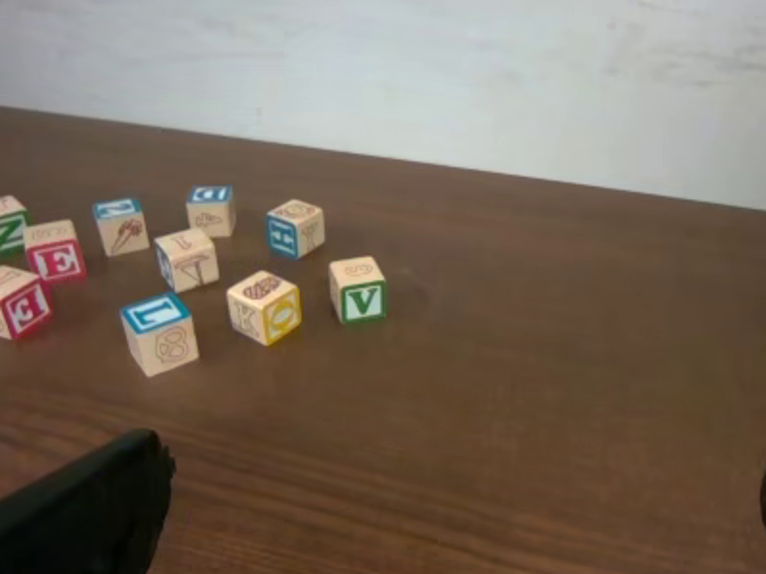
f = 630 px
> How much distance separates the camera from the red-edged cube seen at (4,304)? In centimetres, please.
That's 35.7 centimetres.
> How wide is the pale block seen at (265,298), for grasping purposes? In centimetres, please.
Close to 4.5 centimetres.
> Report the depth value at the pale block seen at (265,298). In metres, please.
It's about 0.371 metres away.
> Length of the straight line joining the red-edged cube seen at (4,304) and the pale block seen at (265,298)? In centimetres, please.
Around 14.8 centimetres.
